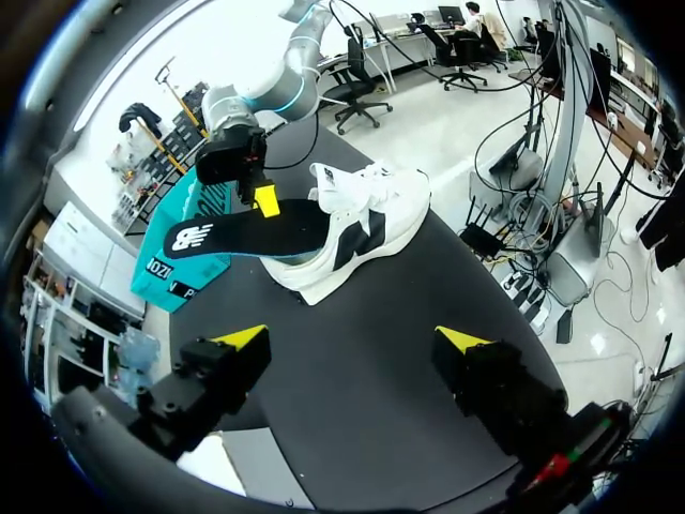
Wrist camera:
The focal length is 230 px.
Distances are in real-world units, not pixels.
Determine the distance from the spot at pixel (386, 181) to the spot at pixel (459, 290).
0.189 m or so.
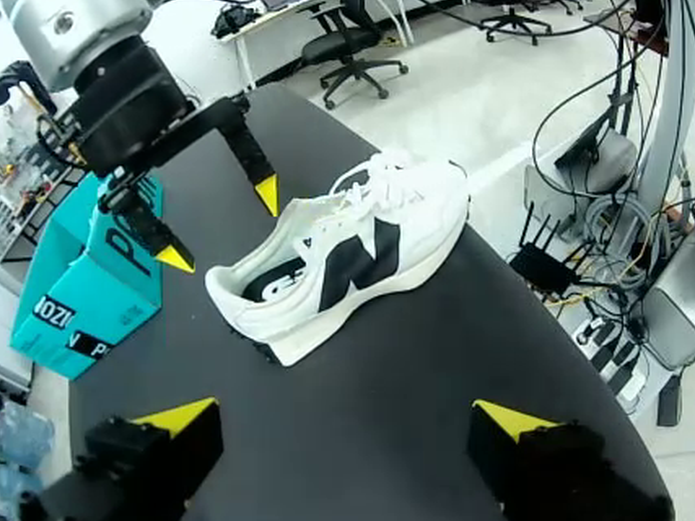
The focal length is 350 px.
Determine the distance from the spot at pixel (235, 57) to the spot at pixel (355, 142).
2.999 m or so.
